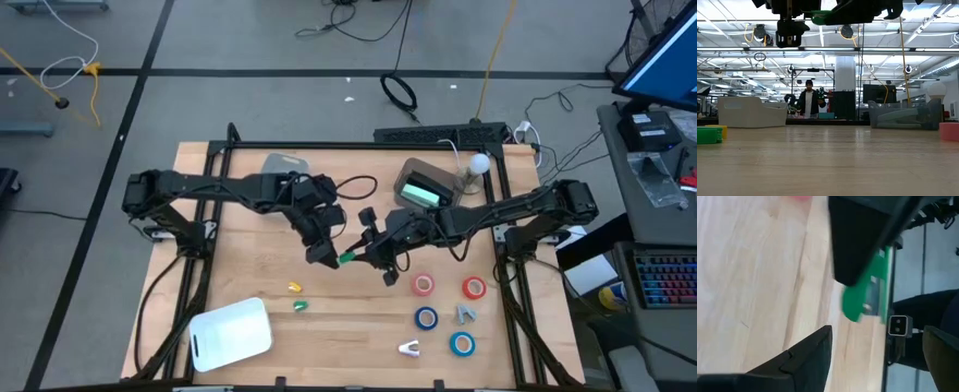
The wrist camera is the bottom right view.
To bring the jaws onto the stapler at (x=865, y=295) vertically in the wrist view, the gripper should travel 2.4 centimetres up.
The camera sees the stapler at (x=865, y=295) at a depth of 9.5 centimetres.
The left/right gap between the gripper fingers and the stapler at (x=865, y=295) measures 0.6 centimetres left.
